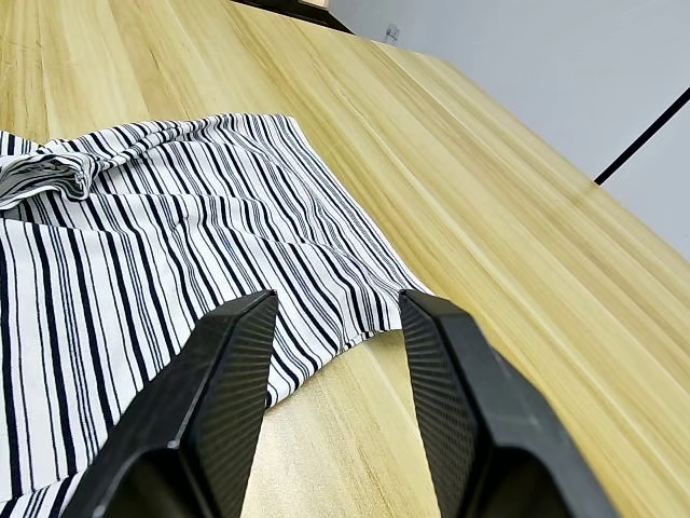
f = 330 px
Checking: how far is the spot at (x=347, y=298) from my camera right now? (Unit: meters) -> ~0.233 m.
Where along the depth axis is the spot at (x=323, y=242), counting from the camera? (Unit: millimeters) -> ~294 mm.
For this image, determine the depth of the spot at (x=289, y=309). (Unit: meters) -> ~0.233 m.
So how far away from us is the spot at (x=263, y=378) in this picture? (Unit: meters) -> ~0.091 m.
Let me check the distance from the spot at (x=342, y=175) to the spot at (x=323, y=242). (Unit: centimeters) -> ~11.8 cm.
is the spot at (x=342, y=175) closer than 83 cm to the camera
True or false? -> True.
